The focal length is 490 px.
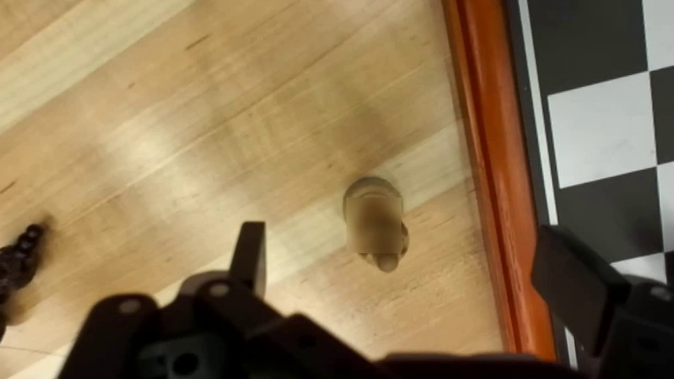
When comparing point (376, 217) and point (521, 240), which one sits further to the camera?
point (521, 240)

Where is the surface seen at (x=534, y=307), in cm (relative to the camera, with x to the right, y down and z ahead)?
(9.0, 5.4, 23.0)

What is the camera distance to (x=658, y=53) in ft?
0.66

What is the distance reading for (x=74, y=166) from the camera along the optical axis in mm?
232

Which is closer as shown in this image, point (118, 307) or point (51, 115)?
point (118, 307)

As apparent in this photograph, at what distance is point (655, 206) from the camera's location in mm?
215

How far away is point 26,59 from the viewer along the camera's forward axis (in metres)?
0.22

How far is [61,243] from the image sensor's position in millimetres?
242

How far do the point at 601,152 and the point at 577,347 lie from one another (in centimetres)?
9.1

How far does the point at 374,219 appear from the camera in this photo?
0.636 ft

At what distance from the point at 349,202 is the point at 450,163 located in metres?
0.05

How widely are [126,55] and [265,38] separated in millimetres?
65

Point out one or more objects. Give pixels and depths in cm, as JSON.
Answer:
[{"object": "chessboard", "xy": [603, 137], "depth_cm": 20.8}]

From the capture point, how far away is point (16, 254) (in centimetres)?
22.8

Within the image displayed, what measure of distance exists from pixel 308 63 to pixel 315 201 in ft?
0.21

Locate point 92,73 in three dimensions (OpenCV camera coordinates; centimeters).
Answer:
(-11.3, -5.4, 22.1)

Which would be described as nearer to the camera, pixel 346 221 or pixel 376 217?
pixel 376 217

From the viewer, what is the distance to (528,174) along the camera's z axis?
213mm
